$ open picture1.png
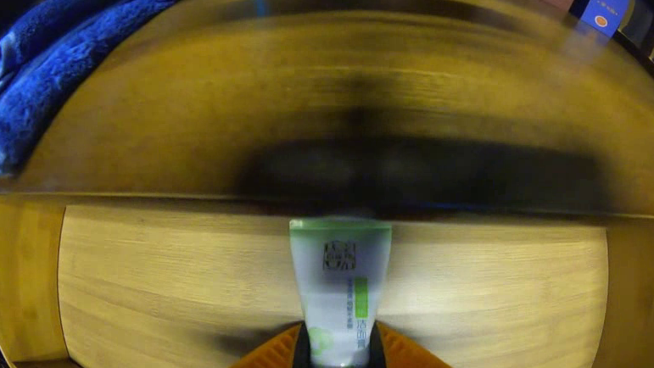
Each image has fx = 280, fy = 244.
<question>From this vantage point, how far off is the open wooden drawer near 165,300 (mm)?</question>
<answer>~132 millimetres</answer>
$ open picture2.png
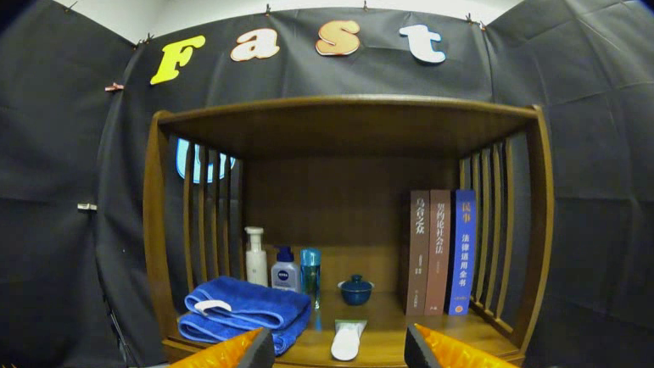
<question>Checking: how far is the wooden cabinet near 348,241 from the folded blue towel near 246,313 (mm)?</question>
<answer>~323 millimetres</answer>
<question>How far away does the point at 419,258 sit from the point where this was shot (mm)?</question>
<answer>~443 millimetres</answer>
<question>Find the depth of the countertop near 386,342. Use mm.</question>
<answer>~338 millimetres</answer>
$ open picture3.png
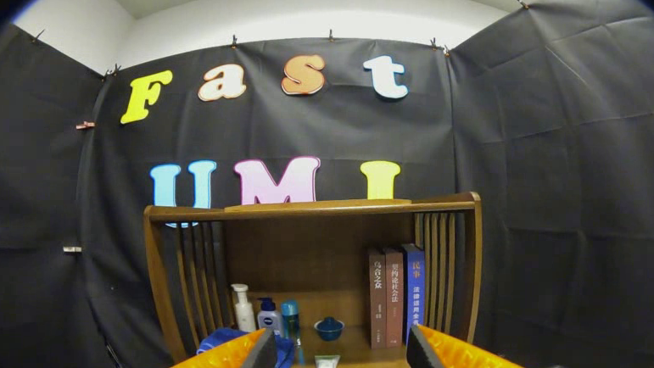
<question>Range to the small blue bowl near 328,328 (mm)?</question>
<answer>~571 millimetres</answer>
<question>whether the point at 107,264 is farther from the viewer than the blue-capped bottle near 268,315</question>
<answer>Yep</answer>
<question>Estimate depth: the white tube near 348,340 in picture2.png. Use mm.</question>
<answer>~332 millimetres</answer>
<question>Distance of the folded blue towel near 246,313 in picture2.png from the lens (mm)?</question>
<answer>~342 millimetres</answer>
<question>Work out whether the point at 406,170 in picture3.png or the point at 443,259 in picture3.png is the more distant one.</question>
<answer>The point at 406,170 in picture3.png</answer>
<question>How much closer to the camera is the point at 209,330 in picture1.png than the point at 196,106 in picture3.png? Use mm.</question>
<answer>982 millimetres</answer>
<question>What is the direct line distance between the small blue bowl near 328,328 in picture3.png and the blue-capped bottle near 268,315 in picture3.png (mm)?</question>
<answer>~148 millimetres</answer>
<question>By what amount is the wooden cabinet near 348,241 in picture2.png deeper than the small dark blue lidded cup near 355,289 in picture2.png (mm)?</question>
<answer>~118 millimetres</answer>
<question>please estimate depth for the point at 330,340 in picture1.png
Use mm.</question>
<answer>~103 millimetres</answer>
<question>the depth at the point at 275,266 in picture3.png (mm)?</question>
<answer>~699 millimetres</answer>
